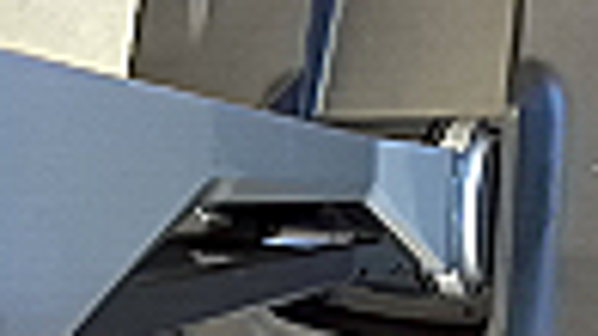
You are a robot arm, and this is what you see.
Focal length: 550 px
**Question:** How far apart are pixel (247, 70) and pixel (106, 332) in real space, point to point? Answer in inches. Digits only.
**Answer:** 15.7

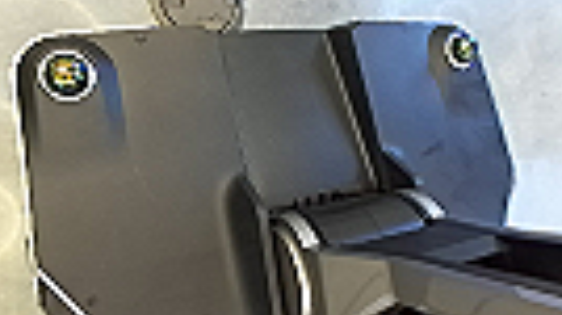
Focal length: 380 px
**Question:** How far apart are pixel (421, 304) and pixel (559, 69) in real space, point to point? Answer in inches. Digits only.
**Answer:** 46.3

